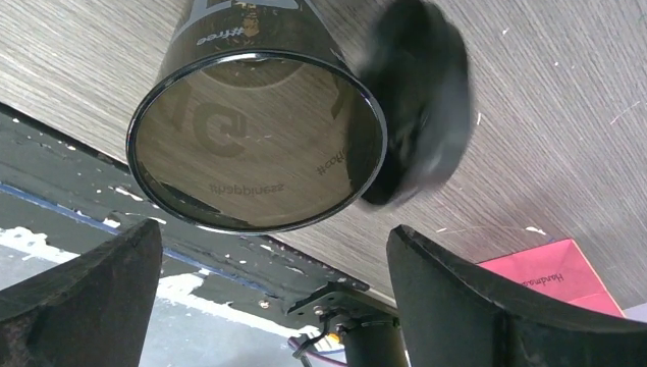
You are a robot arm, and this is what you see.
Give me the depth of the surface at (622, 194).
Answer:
~377 millimeters
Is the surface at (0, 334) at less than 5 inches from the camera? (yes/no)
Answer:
yes
